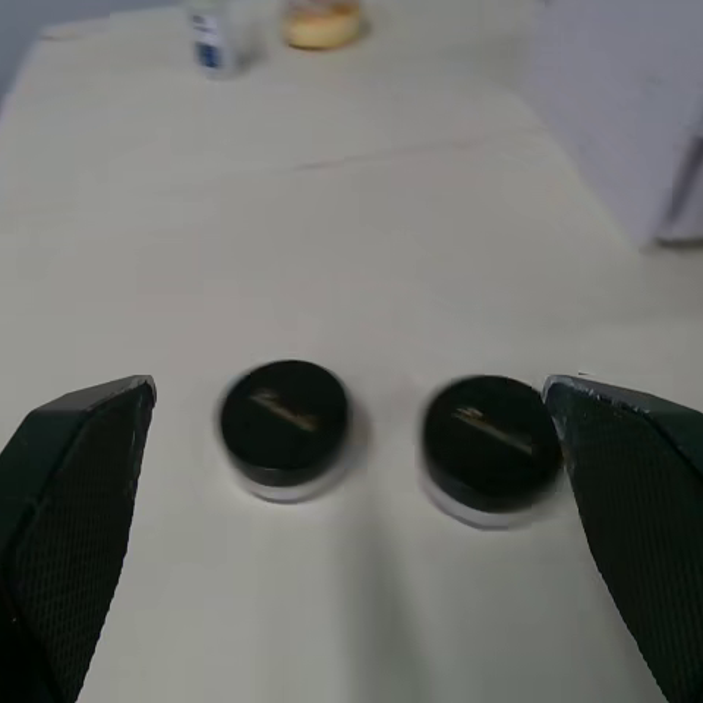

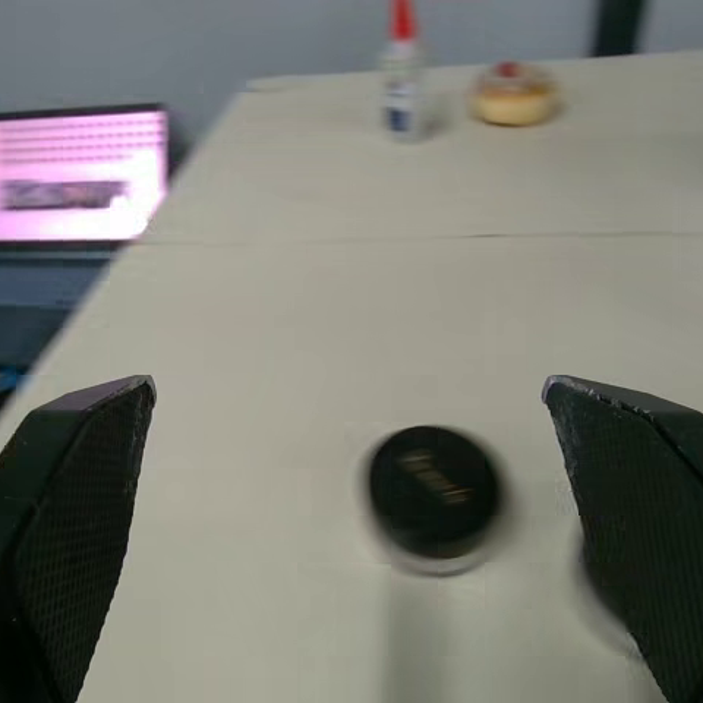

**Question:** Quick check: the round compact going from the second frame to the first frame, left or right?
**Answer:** Left.

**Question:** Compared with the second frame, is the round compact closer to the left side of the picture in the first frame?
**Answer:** Yes.

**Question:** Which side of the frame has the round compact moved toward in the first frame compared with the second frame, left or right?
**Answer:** Left.

